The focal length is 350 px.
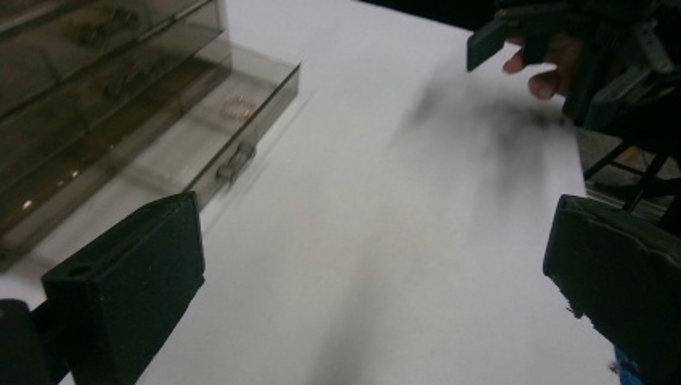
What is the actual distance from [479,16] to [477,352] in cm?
49.2

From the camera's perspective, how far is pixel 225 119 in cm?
28.2

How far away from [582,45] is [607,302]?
0.291 meters

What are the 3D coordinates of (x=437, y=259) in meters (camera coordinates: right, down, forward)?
(0.064, 0.043, 0.225)

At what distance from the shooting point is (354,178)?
260 mm

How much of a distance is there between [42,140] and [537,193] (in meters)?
0.329

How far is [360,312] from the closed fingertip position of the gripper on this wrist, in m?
0.102

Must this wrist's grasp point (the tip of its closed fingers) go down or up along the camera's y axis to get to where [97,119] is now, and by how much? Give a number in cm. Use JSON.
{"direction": "up", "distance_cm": 5.0}

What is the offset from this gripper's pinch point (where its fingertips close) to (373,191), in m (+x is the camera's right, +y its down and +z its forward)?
(0.014, -0.007, 0.142)

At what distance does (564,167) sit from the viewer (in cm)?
30.4

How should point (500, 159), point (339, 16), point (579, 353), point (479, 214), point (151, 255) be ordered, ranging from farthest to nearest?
point (339, 16)
point (500, 159)
point (479, 214)
point (579, 353)
point (151, 255)

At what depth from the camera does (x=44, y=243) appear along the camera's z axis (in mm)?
194

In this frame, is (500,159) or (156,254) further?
(500,159)

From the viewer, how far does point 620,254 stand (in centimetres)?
6.7

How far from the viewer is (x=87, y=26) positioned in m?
0.182

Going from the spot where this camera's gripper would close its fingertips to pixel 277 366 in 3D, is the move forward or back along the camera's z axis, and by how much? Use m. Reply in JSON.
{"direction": "forward", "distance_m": 0.058}

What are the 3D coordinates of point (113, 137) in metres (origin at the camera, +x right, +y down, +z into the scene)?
(-0.144, -0.035, 0.221)

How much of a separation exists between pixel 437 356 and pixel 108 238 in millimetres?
172

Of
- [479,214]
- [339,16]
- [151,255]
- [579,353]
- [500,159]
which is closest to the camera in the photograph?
[151,255]

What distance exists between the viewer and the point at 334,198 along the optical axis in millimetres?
246

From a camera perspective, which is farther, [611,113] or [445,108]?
[445,108]

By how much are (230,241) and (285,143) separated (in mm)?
96

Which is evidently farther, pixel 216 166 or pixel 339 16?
pixel 339 16

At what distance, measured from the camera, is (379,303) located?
0.654 feet

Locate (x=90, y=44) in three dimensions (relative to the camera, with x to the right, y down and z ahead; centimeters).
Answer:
(-13.4, -8.0, 18.6)

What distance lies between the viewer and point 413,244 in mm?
229

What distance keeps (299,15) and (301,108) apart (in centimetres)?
18.2
